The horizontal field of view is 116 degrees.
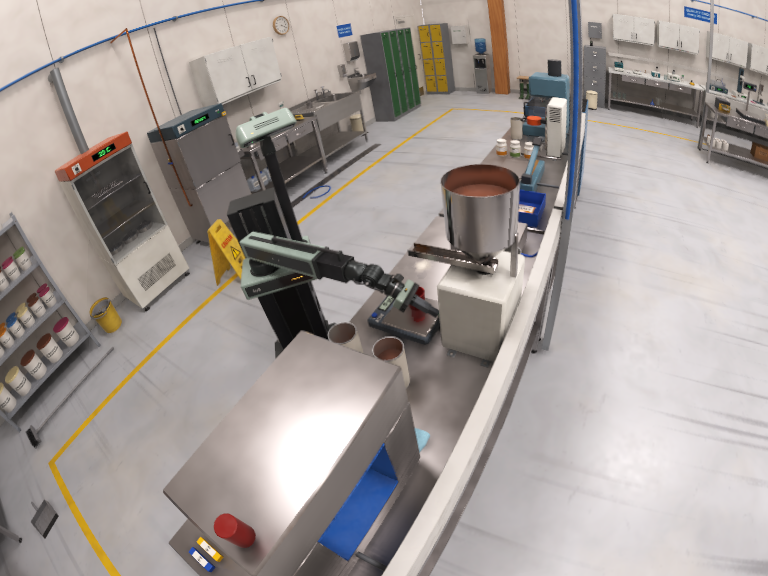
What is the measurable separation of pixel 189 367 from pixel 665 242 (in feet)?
14.324

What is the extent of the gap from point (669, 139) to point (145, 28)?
7863 mm

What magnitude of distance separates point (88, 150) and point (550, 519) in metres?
4.552

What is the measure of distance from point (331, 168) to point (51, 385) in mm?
4624

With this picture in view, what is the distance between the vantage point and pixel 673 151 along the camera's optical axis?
14.747ft

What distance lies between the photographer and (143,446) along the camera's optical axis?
2.130m

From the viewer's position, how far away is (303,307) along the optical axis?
6.800 feet

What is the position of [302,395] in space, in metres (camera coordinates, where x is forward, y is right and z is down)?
(0.740, -0.167, 0.220)

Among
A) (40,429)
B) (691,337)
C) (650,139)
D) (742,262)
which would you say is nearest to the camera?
(691,337)

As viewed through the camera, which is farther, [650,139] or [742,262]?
[650,139]

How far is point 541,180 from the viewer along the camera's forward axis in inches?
89.65

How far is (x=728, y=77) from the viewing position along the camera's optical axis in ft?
15.294

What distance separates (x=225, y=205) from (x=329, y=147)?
228.9 cm

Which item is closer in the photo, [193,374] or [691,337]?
[691,337]

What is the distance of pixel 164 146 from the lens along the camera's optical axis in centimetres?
330.0

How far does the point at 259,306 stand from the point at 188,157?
5.660 ft

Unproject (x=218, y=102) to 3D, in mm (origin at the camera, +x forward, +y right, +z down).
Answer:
(3729, -1919, -2151)

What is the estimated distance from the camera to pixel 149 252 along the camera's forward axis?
10.684ft

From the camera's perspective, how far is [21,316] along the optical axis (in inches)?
90.73

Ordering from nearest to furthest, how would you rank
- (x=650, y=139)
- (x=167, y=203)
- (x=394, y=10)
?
(x=167, y=203), (x=650, y=139), (x=394, y=10)

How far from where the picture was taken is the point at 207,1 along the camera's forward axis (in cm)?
336.8

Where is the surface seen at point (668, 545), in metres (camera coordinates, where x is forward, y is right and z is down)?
(1.175, 1.405, 1.271)

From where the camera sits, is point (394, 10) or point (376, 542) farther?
point (394, 10)
